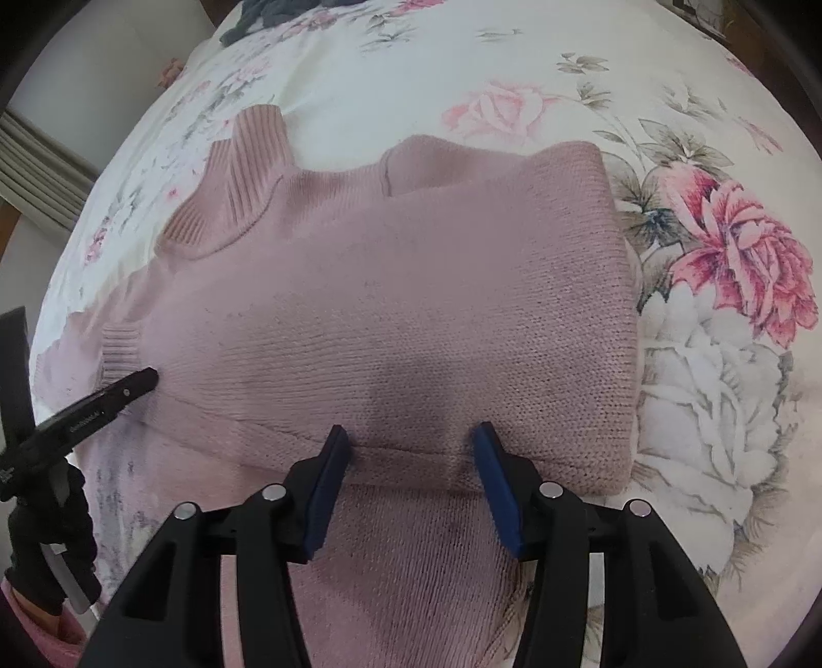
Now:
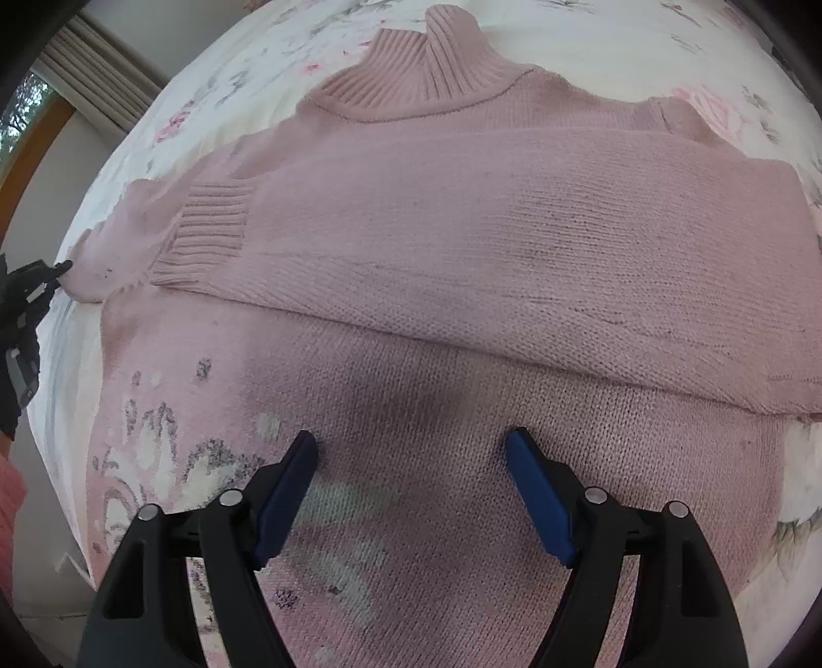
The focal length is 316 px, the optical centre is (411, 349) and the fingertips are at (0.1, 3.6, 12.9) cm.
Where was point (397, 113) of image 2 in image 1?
[208, 248]
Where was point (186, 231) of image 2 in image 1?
[108, 366]
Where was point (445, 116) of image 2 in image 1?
[233, 246]
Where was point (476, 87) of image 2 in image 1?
[254, 206]
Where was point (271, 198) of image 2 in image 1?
[148, 342]
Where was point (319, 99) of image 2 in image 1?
[163, 244]
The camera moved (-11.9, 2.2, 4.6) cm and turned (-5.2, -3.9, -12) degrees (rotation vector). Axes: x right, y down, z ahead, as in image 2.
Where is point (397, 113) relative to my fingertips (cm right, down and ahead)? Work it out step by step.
Same point in image 1: (208, 248)
Lens distortion: too large to triangulate
Estimated depth ≈ 16.2 cm
Right of the camera ≈ -0.9 cm
Down from the camera ≈ -15.2 cm
From the fingertips = (right, down, depth) − fingertips = (-0.9, -15.2, 16.2) − (0.1, 3.6, 12.9) = (-1.0, -18.8, 3.3) cm
Is that point where the fingertips would close? no
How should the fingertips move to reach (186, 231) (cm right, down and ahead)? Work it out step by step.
Same point in image 1: (108, 366)
Lens distortion: too large to triangulate
Estimated depth ≈ 18.4 cm
Right of the camera ≈ -17.3 cm
Down from the camera ≈ -9.0 cm
From the fingertips = (right, down, depth) − fingertips = (-17.3, -9.0, 18.4) − (0.1, 3.6, 12.9) = (-17.4, -12.6, 5.5) cm
Is that point where the fingertips would close? no
